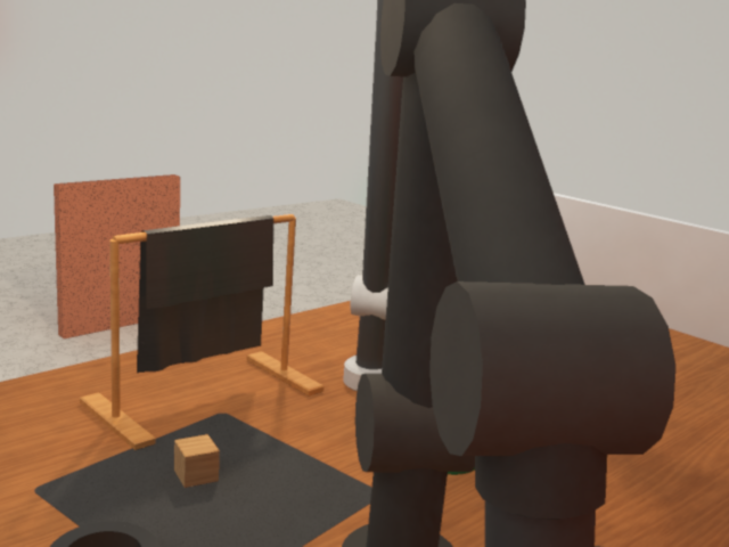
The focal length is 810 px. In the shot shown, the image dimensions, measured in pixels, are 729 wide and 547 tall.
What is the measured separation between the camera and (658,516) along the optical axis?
0.995 meters

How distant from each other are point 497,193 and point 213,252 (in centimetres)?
68.2

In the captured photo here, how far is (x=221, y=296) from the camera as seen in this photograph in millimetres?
1172

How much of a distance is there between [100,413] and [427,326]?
1.880 ft

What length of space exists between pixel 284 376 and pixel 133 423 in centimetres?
26.6

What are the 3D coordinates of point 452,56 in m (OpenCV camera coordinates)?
(0.065, -0.161, 0.608)

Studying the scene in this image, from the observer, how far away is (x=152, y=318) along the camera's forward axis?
1098 mm

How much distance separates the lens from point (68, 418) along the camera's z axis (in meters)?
1.093

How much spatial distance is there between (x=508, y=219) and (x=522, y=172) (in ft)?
0.149

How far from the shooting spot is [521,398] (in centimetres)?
40.0

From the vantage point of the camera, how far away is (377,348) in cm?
124.5

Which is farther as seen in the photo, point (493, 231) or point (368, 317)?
point (368, 317)

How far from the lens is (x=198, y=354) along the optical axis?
117.1 cm

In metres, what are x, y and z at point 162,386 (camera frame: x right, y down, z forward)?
(-0.305, 0.171, 1.212)

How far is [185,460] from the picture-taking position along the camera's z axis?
0.946 metres

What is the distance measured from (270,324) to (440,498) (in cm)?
77.6

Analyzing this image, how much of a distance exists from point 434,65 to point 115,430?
688 millimetres

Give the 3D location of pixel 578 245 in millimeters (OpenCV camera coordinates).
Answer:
(463, -61, 1791)

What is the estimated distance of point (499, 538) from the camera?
44.9cm
